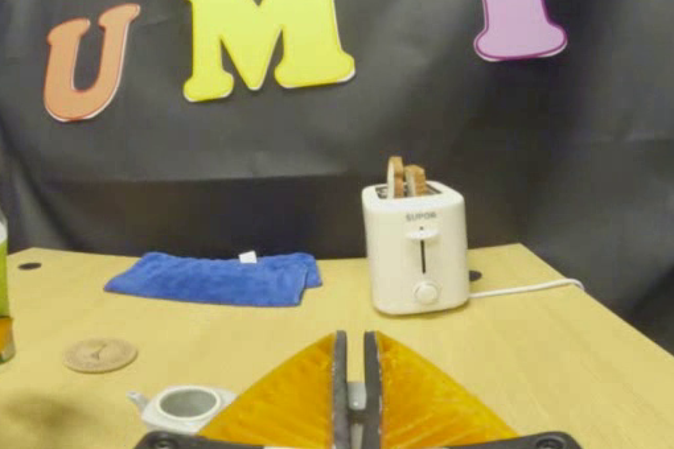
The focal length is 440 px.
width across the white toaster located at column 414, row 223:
12.3 cm
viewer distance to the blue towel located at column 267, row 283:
66.2 cm
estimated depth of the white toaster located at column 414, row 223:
50.8 cm
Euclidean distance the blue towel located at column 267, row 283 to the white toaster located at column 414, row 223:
28.7 cm
